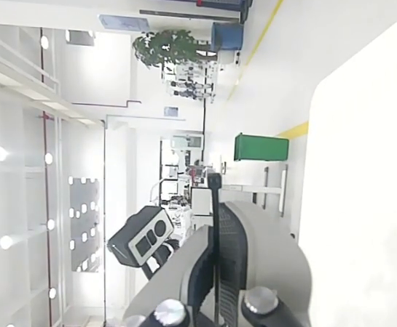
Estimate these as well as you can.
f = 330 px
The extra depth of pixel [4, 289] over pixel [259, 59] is 1.06 meters.
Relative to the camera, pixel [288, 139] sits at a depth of 2.90 meters.
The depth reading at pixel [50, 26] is 5.15 meters.
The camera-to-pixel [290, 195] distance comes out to 2.73 meters.
